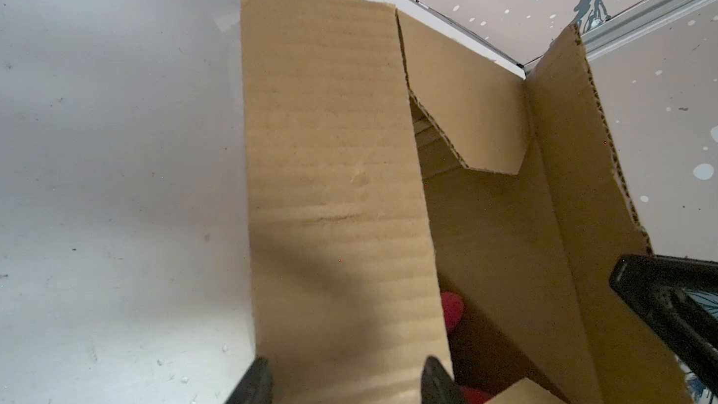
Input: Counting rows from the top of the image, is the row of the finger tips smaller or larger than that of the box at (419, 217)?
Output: Larger.
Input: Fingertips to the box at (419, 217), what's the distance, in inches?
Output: Approx. 2.3 inches.
